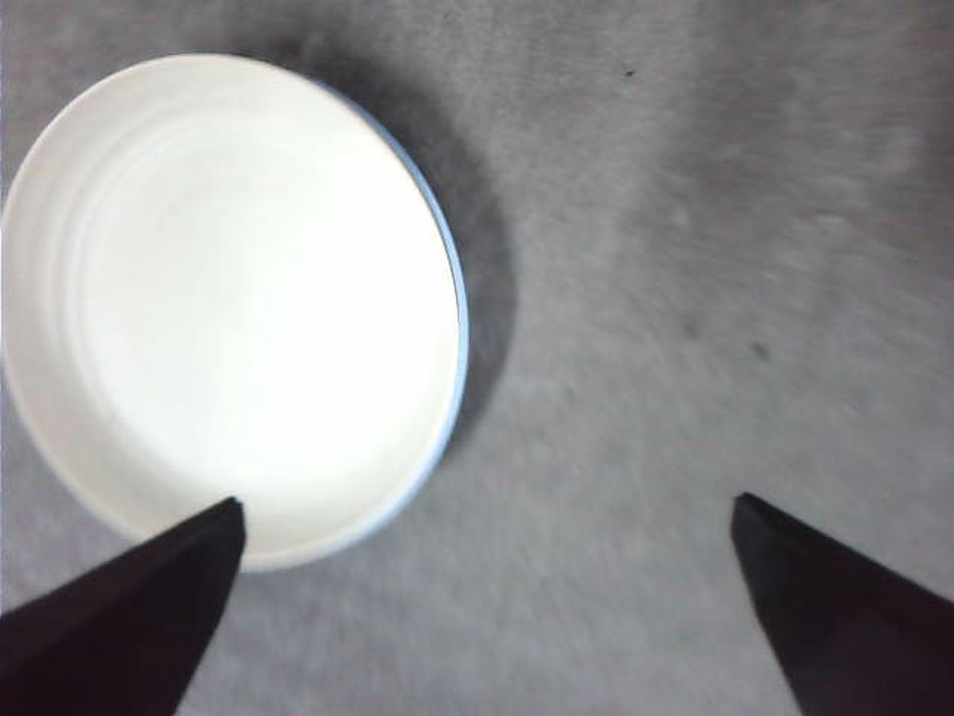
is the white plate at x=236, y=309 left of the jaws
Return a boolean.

True

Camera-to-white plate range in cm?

29.2 cm

